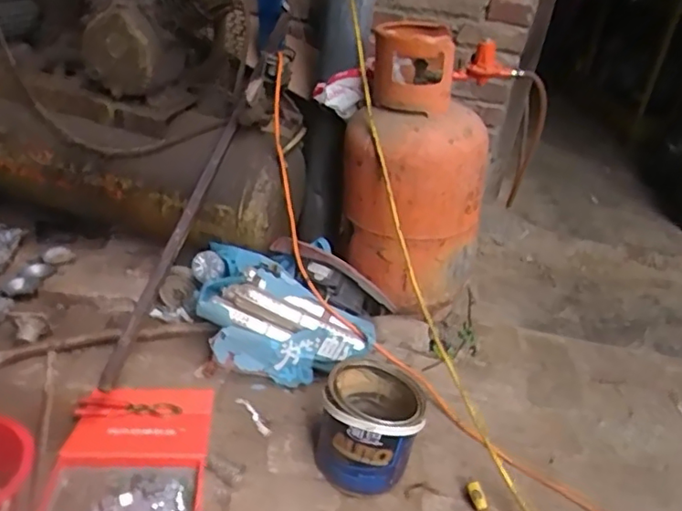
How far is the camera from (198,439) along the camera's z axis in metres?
0.948

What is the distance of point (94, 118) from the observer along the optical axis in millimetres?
1239

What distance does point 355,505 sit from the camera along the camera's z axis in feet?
2.984

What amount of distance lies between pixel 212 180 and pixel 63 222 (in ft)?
1.682

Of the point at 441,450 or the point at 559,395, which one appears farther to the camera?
the point at 559,395

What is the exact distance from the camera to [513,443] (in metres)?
1.039

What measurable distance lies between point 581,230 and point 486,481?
912 millimetres

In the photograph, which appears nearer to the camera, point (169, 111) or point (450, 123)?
point (450, 123)

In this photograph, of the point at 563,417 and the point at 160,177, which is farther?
the point at 160,177

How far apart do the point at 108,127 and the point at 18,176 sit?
294mm

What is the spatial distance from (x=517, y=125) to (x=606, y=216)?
380mm

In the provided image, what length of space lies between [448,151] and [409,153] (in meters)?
0.078

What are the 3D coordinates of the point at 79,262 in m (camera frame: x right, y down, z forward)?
(-0.609, 0.016, 1.379)

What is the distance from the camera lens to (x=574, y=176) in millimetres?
1927

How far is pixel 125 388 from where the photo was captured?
41.96 inches

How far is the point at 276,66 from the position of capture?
1.298 meters

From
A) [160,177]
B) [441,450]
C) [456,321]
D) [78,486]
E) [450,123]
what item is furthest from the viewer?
[456,321]

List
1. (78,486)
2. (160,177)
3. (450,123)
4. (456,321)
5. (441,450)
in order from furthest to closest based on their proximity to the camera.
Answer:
(456,321)
(160,177)
(450,123)
(441,450)
(78,486)

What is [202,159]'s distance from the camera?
122.5 cm

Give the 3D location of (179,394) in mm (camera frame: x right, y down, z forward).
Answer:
(-291, 251, 1062)

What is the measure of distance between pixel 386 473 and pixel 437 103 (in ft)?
2.311

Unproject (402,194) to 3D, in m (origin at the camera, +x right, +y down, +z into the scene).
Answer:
(0.123, -0.122, 1.167)

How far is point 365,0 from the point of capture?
128.3 cm
